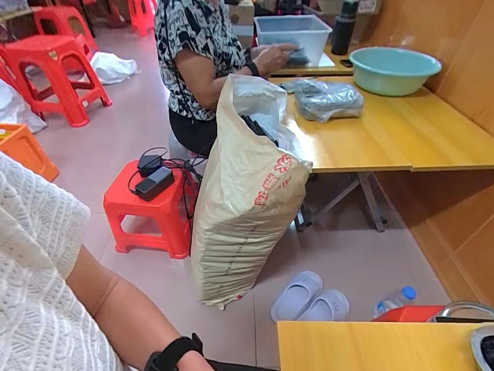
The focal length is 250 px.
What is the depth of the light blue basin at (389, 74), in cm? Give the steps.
Endpoints: (349, 59), (441, 68)
Actual size ≈ 39.1 cm
Size in pixels = sqrt((441 - 349)^2 + (68 - 59)^2) = 92 px
Distance = focal length * actual size / size in pixels = 250 * 39.1 / 92 = 106.2 cm
